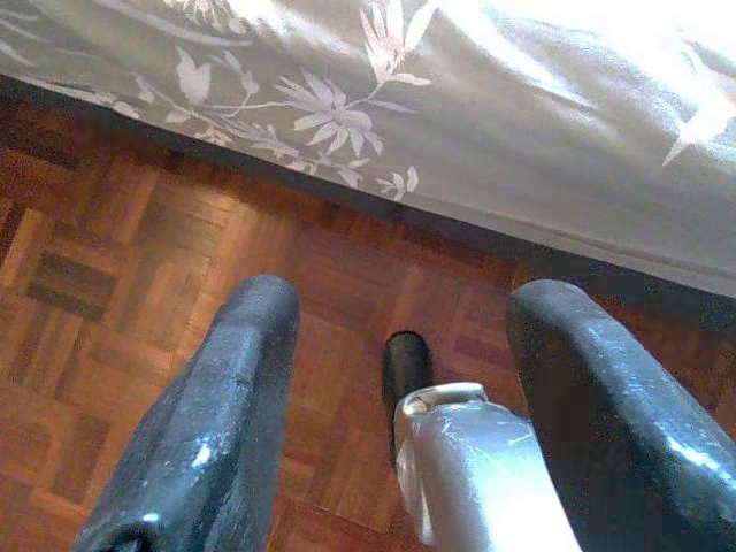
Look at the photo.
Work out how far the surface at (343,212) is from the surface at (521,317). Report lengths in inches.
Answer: 24.2
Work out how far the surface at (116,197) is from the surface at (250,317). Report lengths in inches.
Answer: 29.6
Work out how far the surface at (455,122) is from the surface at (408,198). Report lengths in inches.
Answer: 5.5
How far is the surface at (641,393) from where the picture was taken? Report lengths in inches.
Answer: 2.4
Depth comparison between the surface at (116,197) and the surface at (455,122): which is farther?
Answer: surface at (116,197)
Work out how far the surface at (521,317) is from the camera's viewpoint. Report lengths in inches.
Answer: 3.9
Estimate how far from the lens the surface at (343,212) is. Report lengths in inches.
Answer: 27.7
